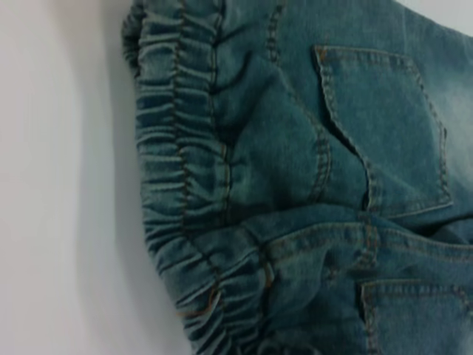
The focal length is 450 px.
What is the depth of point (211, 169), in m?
0.202
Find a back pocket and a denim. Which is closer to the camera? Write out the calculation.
Back pocket: at (380, 106), depth ~ 29.8 cm
Denim: at (304, 127), depth ~ 22.7 cm
Compare the depths: 22.7 < 29.8
Closer to the camera: denim
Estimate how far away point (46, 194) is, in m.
0.174
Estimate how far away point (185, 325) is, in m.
0.190
